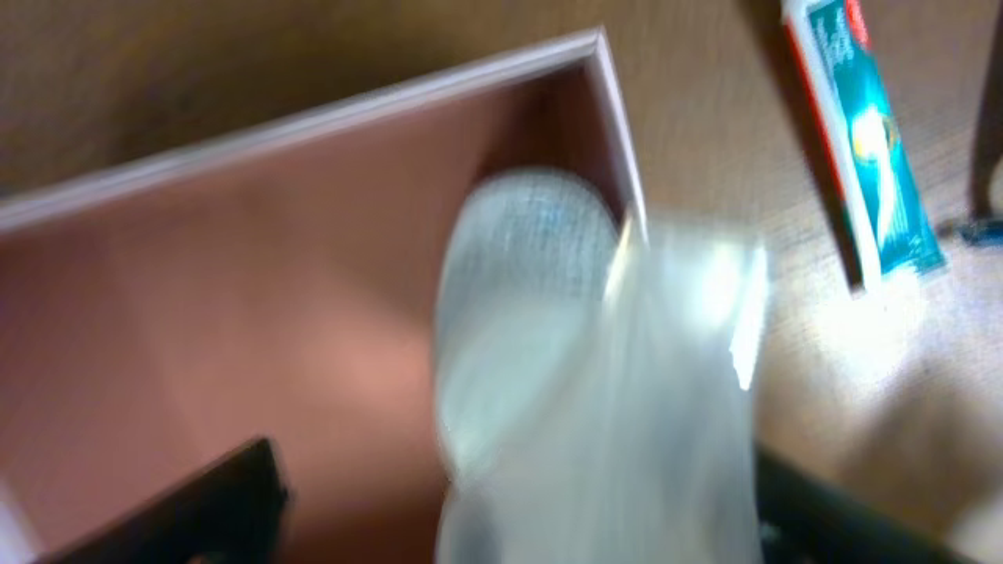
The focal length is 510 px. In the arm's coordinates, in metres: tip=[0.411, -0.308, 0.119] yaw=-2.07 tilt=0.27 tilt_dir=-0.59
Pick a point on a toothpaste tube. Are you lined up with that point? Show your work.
Toothpaste tube: at (889, 226)
Where the gripper would land: (494, 307)
Offset right in the image ≈ 0.158 m
Offset up in the image ≈ 0.037 m
Image right, in the arm's axes = (cos(yaw), sin(yaw)) = (cos(-2.07), sin(-2.07)) = (-0.479, -0.878)
Image up, in the arm's axes = (-sin(yaw), cos(yaw)) = (0.878, -0.479)
Move = offset right × image right + offset up × image up = 0.158 × (-0.479, -0.878) + 0.037 × (0.878, -0.479) = (-0.043, -0.156) m
Target = tip + move = (0.411, -0.308) + (-0.043, -0.156) = (0.368, -0.464) m
Length of the move = √((-0.043)² + (-0.156)²) = 0.162 m
Lined up (within 0.02 m)? 0.162 ≥ 0.02, so no
